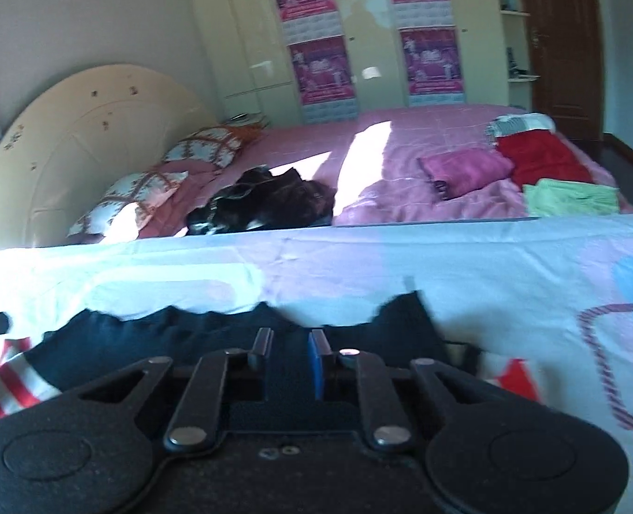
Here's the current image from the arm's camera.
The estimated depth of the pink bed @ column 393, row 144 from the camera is 1.21 metres.
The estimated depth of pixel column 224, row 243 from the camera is 0.37 metres.
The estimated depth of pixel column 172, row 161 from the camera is 1.63 metres.
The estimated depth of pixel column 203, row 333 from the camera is 0.25 metres.
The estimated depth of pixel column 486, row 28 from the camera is 1.70 metres.
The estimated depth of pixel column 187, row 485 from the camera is 0.04 metres.
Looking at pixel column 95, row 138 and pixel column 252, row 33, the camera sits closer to pixel column 95, row 138.
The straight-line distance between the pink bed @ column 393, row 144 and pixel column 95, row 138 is 1.25 metres.
